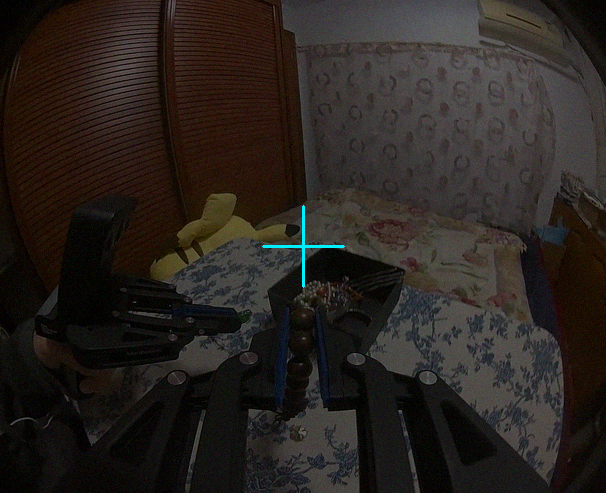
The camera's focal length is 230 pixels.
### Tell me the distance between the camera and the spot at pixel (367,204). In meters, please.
The spot at pixel (367,204) appears at a camera distance of 1.362 m.

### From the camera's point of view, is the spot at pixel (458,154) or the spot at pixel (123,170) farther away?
Comparing the spot at pixel (123,170) with the spot at pixel (458,154), the object at greater depth is the spot at pixel (458,154).

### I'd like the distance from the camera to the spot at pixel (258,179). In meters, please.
The depth of the spot at pixel (258,179) is 1.189 m.

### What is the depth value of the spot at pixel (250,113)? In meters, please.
Seen from the camera, the spot at pixel (250,113) lies at a depth of 1.003 m.

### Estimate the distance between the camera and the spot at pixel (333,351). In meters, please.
Seen from the camera, the spot at pixel (333,351) lies at a depth of 0.086 m.

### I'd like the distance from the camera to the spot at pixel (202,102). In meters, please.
Looking through the camera, the spot at pixel (202,102) is about 0.766 m away.

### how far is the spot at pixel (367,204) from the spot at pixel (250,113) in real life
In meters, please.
The straight-line distance between the spot at pixel (250,113) and the spot at pixel (367,204) is 0.853 m.

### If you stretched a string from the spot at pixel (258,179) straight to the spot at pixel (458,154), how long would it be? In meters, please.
Going straight from the spot at pixel (258,179) to the spot at pixel (458,154) covers 1.598 m.

